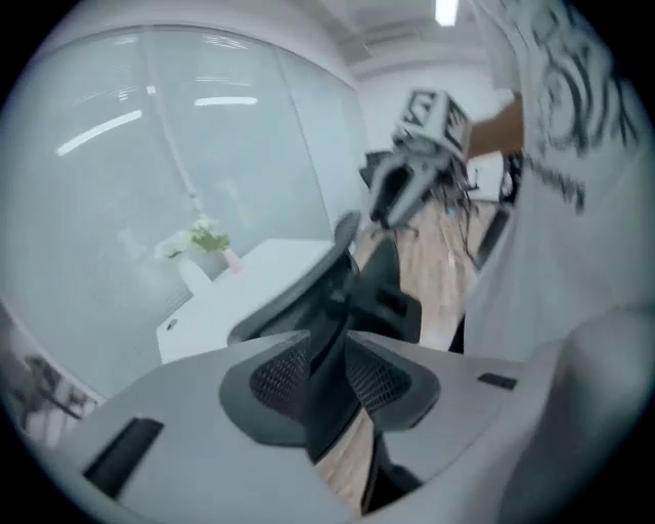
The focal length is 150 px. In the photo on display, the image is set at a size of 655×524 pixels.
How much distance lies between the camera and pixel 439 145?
0.472 feet

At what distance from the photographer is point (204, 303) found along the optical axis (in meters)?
0.55

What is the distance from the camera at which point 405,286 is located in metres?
1.31

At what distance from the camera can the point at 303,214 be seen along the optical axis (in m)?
1.27

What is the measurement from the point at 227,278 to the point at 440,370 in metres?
0.83

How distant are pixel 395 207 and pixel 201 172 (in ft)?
2.97

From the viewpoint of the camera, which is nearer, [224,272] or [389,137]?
[224,272]

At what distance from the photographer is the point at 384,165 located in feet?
0.71

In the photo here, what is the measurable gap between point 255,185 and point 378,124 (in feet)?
9.62

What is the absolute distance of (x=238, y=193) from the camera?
78.3 cm

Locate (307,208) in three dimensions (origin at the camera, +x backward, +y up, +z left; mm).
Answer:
(-1314, 455, 184)

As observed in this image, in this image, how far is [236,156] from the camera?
72.0 cm

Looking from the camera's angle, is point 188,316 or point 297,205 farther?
point 297,205

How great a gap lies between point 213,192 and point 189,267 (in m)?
0.42

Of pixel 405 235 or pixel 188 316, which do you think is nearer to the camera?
pixel 188 316

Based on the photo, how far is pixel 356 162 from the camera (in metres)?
2.11

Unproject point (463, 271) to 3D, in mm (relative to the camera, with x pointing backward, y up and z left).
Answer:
(-1241, -118, -1330)
